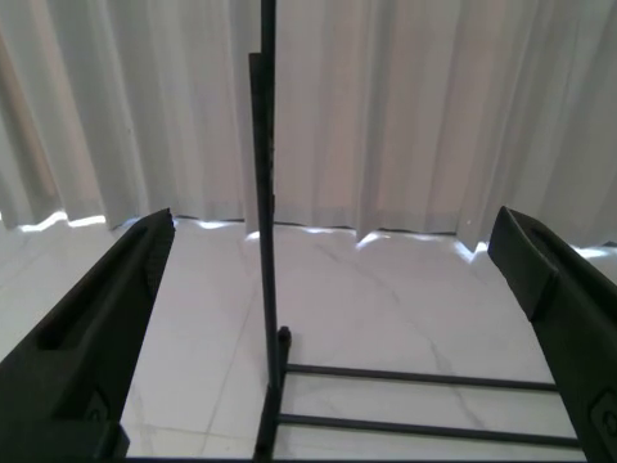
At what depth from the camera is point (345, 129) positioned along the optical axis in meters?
1.381

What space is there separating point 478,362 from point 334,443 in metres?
0.440

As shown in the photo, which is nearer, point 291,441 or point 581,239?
point 291,441

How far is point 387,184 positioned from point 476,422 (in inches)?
32.49

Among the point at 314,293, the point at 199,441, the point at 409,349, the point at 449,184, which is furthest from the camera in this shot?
the point at 449,184

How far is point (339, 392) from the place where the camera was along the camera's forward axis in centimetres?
95.5

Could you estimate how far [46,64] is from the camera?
130.7cm

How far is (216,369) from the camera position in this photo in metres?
1.000

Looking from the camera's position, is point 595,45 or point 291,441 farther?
point 595,45

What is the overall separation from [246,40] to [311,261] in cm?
72.1

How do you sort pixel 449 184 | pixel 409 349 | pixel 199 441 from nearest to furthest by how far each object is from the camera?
pixel 199 441, pixel 409 349, pixel 449 184

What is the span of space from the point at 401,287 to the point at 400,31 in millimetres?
762

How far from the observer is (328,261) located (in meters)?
1.405

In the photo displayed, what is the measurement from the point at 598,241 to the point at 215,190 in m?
1.399

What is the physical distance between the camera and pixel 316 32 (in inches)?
48.21

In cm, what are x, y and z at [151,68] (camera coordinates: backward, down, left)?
(-133.2, -52.7, 50.9)

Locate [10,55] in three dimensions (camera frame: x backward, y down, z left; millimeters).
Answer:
(-1272, -551, 933)

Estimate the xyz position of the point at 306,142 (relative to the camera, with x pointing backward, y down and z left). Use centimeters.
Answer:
(-141.8, -30.3, 0.5)

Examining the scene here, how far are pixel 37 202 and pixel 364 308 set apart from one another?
1261 mm

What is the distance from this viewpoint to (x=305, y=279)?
132.0 cm

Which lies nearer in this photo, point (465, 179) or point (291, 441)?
point (291, 441)

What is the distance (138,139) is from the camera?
142.0cm

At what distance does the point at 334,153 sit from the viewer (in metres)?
1.433
